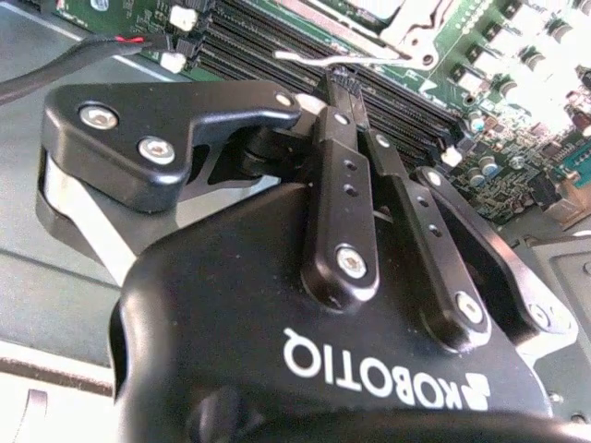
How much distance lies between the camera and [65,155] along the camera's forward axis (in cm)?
6.7

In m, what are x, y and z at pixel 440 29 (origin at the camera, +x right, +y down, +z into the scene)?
(0.063, -0.083, 0.157)

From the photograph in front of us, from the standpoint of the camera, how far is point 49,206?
79 millimetres

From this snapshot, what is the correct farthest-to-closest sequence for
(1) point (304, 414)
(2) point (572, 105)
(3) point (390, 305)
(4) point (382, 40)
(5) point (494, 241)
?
(2) point (572, 105) → (4) point (382, 40) → (5) point (494, 241) → (3) point (390, 305) → (1) point (304, 414)

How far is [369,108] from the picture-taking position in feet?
0.618

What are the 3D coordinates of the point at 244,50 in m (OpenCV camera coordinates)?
(-0.024, -0.080, 0.173)

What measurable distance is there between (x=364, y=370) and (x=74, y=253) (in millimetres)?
92

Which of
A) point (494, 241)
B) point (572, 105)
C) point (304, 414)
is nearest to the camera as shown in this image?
point (304, 414)

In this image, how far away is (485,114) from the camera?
0.618ft

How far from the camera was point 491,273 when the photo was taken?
3.59 inches

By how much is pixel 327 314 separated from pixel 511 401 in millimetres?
37

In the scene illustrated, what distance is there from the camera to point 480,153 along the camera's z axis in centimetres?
20.3

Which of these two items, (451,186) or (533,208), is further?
(533,208)

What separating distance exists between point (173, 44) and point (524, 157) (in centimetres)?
19.2

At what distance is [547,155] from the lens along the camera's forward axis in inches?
7.93

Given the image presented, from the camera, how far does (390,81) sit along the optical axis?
7.04 inches

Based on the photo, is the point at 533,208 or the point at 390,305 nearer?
the point at 390,305

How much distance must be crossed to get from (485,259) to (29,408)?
1.027 feet

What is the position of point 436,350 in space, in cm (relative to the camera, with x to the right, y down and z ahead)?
(2.5, 2.3, 6.5)

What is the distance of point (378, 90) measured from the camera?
18.2 centimetres

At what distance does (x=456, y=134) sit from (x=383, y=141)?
0.286 ft

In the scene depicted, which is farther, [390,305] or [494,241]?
[494,241]

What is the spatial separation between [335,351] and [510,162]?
197mm
